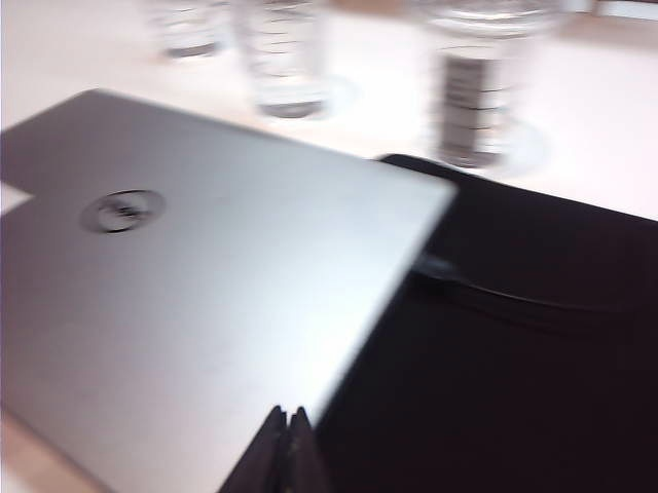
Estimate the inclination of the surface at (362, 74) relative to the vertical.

~90°

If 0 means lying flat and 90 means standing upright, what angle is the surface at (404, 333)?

~1°

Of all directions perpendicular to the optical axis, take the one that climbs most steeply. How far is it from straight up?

~42°

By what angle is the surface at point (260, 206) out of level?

~1°

